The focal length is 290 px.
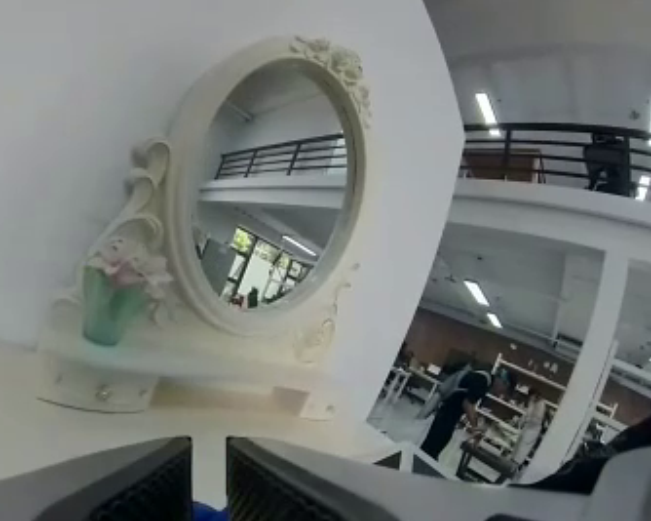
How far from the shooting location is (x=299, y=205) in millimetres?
703

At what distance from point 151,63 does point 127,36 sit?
0.209 ft

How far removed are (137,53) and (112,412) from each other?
590mm

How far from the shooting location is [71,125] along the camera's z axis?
0.329 m

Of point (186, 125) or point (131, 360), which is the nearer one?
point (131, 360)

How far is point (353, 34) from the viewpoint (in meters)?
0.719

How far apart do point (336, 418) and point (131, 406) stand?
572 mm

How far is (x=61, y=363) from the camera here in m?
0.247

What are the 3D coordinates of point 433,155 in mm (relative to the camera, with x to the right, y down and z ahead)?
(423, -396, 1155)

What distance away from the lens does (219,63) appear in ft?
1.543

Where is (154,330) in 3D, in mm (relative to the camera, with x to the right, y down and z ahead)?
(-297, 125, 450)

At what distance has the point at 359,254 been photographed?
83.6cm

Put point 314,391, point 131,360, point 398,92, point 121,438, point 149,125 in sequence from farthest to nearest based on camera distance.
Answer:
1. point 398,92
2. point 314,391
3. point 149,125
4. point 131,360
5. point 121,438

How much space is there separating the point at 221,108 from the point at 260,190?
0.183 meters

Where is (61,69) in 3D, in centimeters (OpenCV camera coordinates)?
(-37.6, -32.5, 29.7)

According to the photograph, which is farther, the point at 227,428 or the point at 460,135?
the point at 460,135

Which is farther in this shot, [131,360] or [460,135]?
[460,135]

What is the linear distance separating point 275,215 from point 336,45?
1.362 feet

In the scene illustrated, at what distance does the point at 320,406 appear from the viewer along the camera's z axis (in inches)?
26.79

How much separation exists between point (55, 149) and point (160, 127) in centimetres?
18.5

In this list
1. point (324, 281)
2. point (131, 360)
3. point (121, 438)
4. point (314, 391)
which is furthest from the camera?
point (324, 281)

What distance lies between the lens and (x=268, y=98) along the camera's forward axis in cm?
57.8

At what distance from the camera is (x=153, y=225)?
414mm
